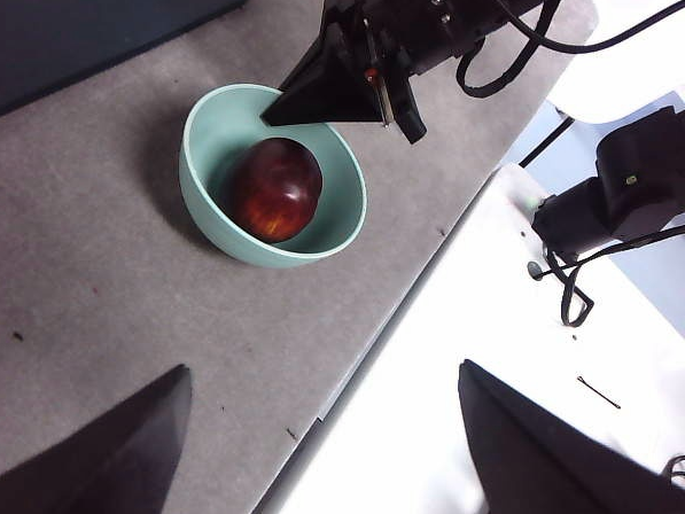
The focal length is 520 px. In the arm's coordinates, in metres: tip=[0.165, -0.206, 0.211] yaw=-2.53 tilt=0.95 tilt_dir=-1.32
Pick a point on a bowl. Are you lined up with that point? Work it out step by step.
Bowl: at (224, 125)
Going straight down, the gripper lands at: (166, 467)
Error right in the image ≈ -0.001 m
Error up in the image ≈ 0.199 m
Image right, in the arm's axes = (cos(yaw), sin(yaw)) = (cos(-2.53), sin(-2.53)) = (-0.819, -0.574)
Image up, in the arm's axes = (-sin(yaw), cos(yaw)) = (0.574, -0.819)
Move = error right × image right + error up × image up = -0.001 × (-0.819, -0.574) + 0.199 × (0.574, -0.819) = (0.115, -0.162) m
New position = tip + move = (0.165, -0.206) + (0.115, -0.162) = (0.280, -0.368) m
Length of the move = √(0.115² + (-0.162)²) = 0.199 m
Lined up (within 0.02 m)? 0.199 ≥ 0.02, so no
